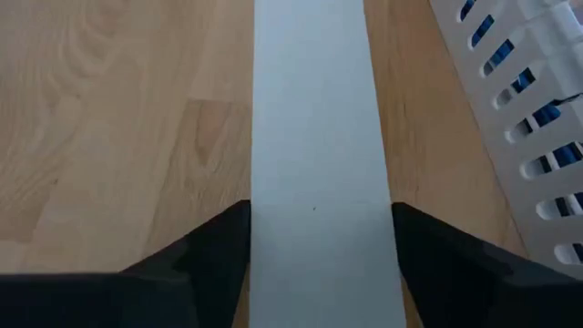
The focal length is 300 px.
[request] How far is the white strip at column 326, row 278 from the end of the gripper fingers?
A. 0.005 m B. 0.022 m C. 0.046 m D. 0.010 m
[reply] B. 0.022 m
